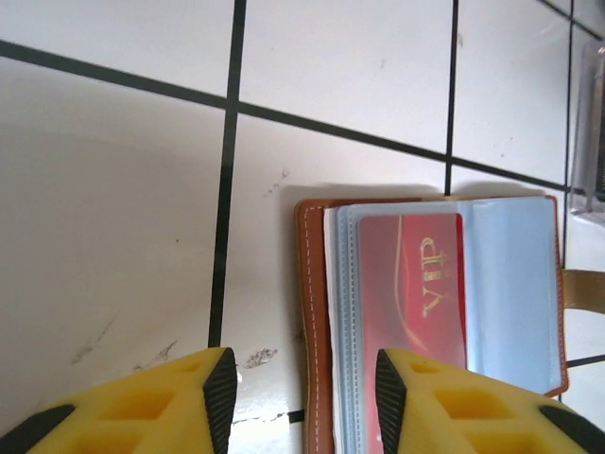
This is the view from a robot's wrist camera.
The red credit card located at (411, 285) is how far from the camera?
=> 13.6 centimeters
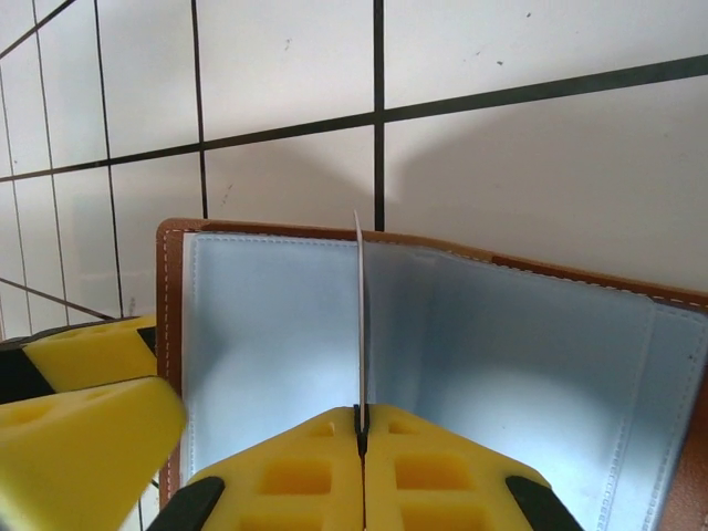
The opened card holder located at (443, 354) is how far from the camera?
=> 11.8 centimeters
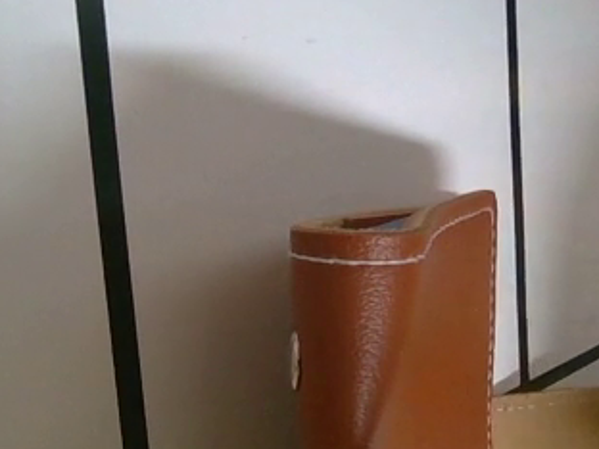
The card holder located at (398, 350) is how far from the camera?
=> 8.7 centimeters
